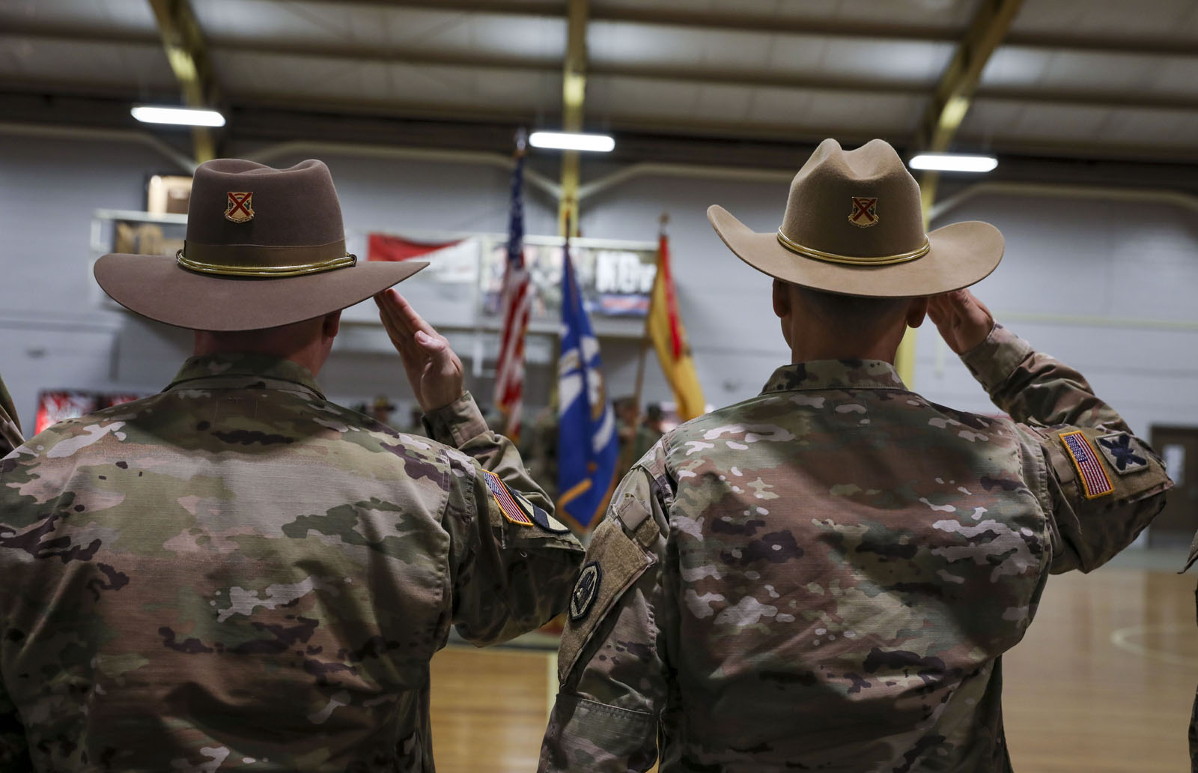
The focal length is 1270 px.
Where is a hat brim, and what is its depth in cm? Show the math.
Location: (237, 293)
Endpoints: (105, 291), (427, 265)
Size in the image = √((427 - 105)² + (291 - 265)²) = 323 px
Actual size ≈ 40.5 cm
Depth = focal length · actual size / size in the image = 1270 · 40.5 / 323 = 159.2 cm
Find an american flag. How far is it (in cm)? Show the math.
Location: (514, 314)
Endpoints: (509, 437), (521, 141)
Size in the image = √((521 - 509)² + (437 - 141)²) = 296 px
Actual size ≈ 114.9 cm
Depth = focal length · actual size / size in the image = 1270 · 114.9 / 296 = 493.0 cm
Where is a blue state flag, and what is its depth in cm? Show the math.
Location: (581, 413)
Endpoints: (567, 243), (588, 527)
Size in the image = √((588 - 567)² + (527 - 243)²) = 285 px
Actual size ≈ 104.5 cm
Depth = focal length · actual size / size in the image = 1270 · 104.5 / 285 = 465.7 cm
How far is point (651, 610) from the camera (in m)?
1.547
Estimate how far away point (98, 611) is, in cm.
152.2
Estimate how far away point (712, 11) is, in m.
6.122
